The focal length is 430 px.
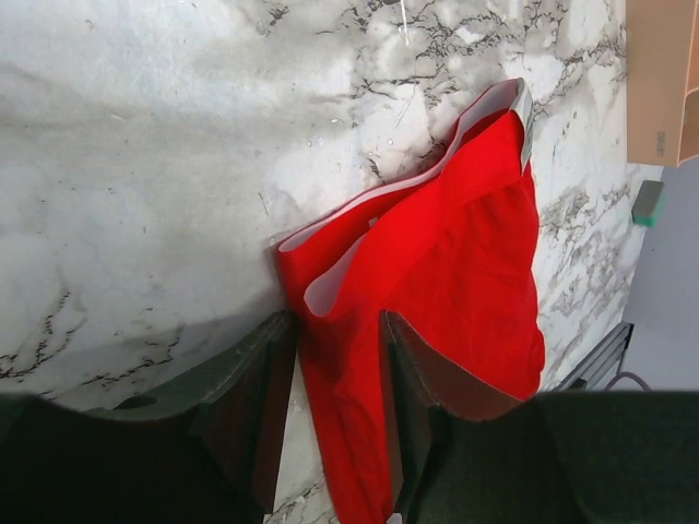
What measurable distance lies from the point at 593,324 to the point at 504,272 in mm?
360

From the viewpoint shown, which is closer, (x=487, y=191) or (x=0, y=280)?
(x=0, y=280)

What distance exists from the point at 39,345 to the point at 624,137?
46.5 cm

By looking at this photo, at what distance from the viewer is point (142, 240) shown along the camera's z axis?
110mm

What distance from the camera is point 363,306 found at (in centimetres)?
15.7

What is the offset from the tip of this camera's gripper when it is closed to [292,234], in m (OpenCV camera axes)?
(-0.014, -0.030, -0.003)

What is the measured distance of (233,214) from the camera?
0.418ft

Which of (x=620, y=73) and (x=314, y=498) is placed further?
(x=620, y=73)

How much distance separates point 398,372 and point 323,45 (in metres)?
0.103

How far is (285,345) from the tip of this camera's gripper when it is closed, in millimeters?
21

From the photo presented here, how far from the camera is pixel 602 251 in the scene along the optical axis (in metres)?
0.451

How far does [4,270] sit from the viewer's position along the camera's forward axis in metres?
0.091

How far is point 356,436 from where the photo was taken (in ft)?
0.578

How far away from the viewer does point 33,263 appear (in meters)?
0.095

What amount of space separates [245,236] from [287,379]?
0.049m

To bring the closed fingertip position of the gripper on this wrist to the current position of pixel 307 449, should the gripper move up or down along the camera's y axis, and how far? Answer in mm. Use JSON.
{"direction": "down", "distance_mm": 59}

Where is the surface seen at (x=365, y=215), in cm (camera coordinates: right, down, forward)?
(0.5, -1.9, 16.0)

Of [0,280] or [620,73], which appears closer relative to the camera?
[0,280]

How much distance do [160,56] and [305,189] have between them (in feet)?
0.190

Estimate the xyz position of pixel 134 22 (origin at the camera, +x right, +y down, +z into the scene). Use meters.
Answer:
(-0.050, -0.056, 0.096)

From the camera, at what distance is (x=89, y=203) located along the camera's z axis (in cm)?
9.9

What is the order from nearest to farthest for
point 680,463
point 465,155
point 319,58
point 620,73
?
point 680,463, point 319,58, point 465,155, point 620,73

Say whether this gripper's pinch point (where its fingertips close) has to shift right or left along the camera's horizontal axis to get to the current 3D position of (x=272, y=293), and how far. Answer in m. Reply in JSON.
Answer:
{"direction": "left", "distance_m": 0.021}

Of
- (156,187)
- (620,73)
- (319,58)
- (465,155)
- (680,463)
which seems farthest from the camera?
(620,73)

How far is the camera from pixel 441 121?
18.9 cm

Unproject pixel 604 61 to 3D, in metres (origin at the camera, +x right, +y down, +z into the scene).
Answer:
(0.185, -0.151, 0.311)

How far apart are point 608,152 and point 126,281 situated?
40.5cm
